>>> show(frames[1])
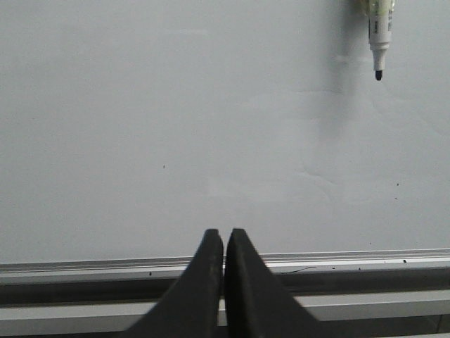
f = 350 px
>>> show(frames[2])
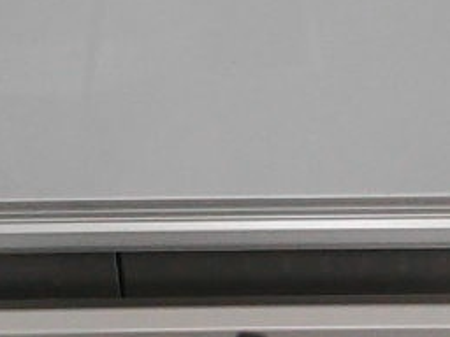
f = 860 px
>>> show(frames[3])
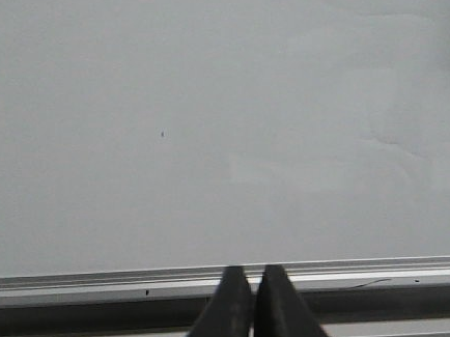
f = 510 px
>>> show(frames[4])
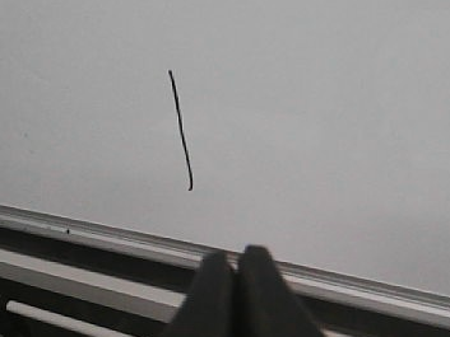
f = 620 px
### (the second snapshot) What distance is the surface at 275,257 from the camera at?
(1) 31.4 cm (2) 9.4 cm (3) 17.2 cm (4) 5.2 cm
1

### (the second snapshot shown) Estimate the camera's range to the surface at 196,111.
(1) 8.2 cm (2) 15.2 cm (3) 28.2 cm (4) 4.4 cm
3

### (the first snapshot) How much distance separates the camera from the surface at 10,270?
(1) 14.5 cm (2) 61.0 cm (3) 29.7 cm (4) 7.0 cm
3

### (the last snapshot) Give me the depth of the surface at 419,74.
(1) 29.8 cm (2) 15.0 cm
1

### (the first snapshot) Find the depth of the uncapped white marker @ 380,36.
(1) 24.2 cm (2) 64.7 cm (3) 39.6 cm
1

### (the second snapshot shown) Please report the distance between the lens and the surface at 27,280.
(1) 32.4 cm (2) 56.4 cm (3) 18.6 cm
1

